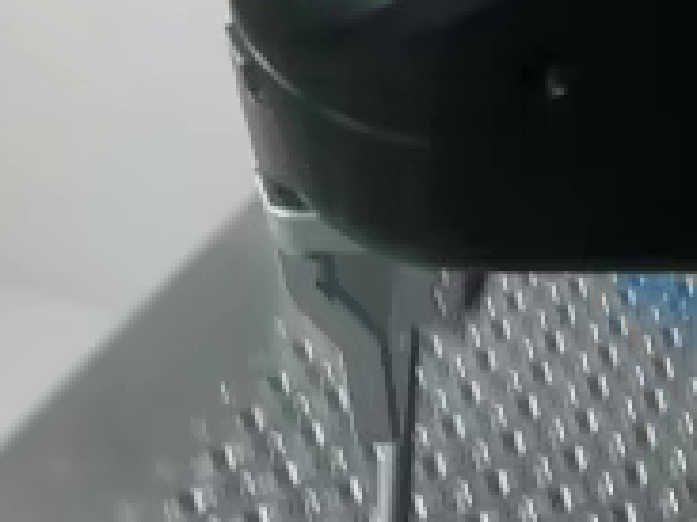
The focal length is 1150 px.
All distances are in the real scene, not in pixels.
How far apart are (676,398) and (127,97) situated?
117.6 cm

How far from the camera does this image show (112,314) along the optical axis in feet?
5.426

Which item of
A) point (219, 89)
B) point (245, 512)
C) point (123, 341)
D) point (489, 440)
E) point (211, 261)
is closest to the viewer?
point (245, 512)

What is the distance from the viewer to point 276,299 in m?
0.434

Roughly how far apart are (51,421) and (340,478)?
3.63 inches

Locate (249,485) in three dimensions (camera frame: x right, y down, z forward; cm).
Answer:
(-2.9, 6.7, 34.8)

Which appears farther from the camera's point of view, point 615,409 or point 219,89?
point 219,89

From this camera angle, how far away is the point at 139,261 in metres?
1.606

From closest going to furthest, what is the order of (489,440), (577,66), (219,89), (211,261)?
(577,66)
(489,440)
(211,261)
(219,89)

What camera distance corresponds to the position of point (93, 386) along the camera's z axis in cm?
38.8

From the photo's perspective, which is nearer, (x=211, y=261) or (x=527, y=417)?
(x=527, y=417)

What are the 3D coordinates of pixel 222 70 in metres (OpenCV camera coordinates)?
(-0.142, -0.219, 1.400)

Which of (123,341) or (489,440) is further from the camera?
(123,341)

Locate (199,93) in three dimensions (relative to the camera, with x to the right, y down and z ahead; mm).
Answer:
(-172, -196, 1431)

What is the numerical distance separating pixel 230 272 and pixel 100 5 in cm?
104.3

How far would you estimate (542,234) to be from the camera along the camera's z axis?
91 millimetres

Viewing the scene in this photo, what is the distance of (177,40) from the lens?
140.4 centimetres

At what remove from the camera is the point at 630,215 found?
89 mm

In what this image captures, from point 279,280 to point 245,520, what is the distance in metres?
0.128

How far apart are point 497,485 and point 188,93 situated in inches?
45.08

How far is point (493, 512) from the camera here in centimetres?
33.8

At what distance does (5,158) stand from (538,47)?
5.223 ft

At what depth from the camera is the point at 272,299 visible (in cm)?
43.4
